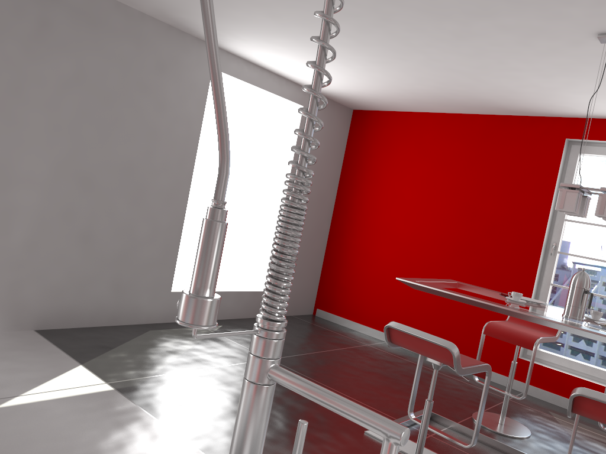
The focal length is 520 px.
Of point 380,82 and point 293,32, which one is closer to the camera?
point 293,32

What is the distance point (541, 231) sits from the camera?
4937mm

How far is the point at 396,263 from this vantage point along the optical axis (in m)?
5.89

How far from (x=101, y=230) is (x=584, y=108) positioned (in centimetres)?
419

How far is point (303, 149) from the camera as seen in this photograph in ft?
2.07

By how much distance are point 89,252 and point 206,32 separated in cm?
408

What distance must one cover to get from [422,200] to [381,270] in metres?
0.93

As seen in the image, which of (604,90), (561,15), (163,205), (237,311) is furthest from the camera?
(237,311)

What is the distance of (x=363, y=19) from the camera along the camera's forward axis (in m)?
3.44

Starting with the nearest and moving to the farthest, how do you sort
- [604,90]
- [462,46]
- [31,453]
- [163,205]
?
[31,453], [462,46], [604,90], [163,205]

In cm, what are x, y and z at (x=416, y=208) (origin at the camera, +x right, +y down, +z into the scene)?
(126, -20, 579)

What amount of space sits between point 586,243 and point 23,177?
4731 millimetres

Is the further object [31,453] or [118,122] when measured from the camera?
[118,122]

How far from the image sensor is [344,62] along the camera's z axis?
451 centimetres

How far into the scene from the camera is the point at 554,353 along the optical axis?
16.0ft

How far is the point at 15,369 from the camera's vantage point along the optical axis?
322 cm

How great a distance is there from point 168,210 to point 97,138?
91 centimetres

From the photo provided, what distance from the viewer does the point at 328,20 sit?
24.1 inches

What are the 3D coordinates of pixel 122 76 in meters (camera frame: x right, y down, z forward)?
(-1.44, -1.20, 4.17)

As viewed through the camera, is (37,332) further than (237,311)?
No

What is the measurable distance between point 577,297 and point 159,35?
365 cm

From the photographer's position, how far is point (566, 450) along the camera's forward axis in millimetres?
3658

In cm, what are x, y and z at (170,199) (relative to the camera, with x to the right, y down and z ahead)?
(-119, -25, 472)
